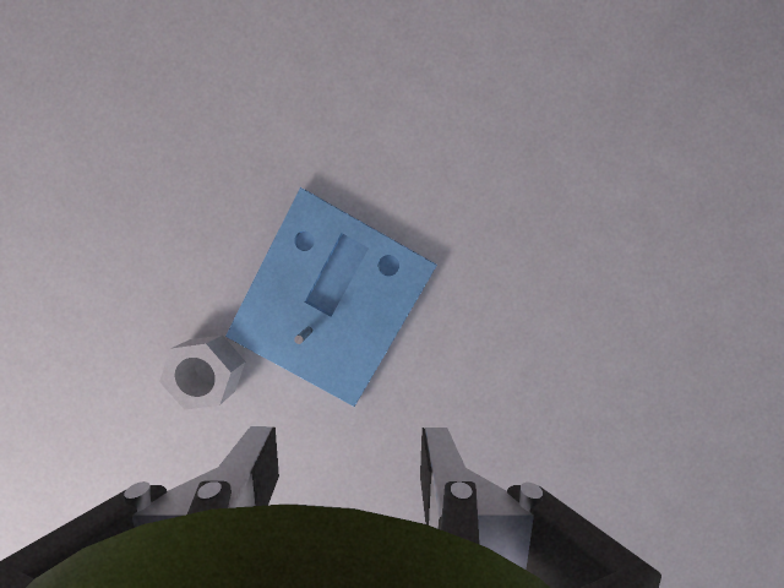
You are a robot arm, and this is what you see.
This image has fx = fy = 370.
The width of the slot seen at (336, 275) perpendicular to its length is 0.7 inches.
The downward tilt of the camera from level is 81°.
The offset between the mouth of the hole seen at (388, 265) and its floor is 0.2 inches.
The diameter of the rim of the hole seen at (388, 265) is 0.5 inches.
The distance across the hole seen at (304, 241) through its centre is 0.5 inches.
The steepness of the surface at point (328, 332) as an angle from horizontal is 0°.
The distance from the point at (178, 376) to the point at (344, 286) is 4.5 inches.
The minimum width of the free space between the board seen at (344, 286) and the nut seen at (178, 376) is 0.2 inches.
